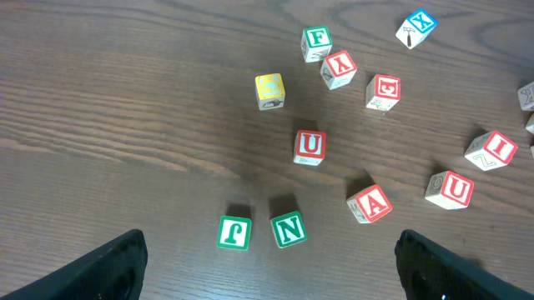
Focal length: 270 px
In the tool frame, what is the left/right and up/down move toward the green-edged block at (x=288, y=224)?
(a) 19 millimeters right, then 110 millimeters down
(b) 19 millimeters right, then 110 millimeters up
(a)
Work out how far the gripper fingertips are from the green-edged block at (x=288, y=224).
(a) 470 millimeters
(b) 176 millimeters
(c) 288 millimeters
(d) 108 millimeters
(b)
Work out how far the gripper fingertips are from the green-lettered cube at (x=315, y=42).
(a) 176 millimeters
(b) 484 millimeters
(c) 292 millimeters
(c)
